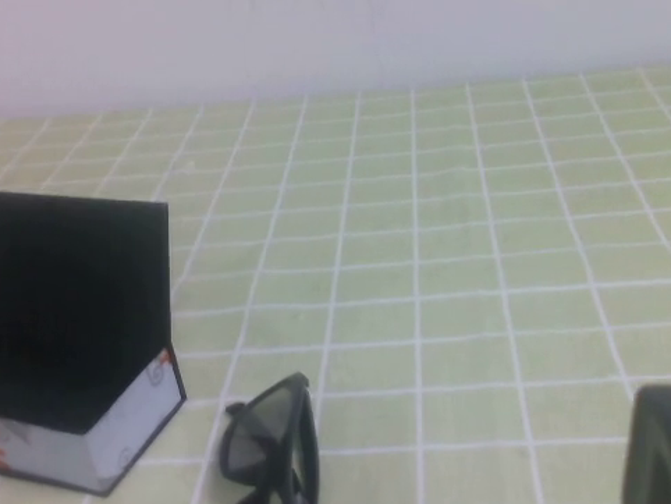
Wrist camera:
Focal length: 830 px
The camera is separated from the point at (411, 231) by 51.2 centimetres.
Between the point at (553, 410) and the point at (659, 273), the one lying at greater depth is the point at (659, 273).
The point at (553, 410) lies at a distance from the point at (376, 423) of about 8.0 centimetres.
The Euclidean distance from the point at (474, 322) to the point at (439, 336) measures 2.1 centimetres.
The 3D distance between the point at (230, 290) and the point at (659, 273) comes to 23.7 centimetres.
Along the camera's viewing axis, the point at (230, 290) is 48.4 centimetres out.
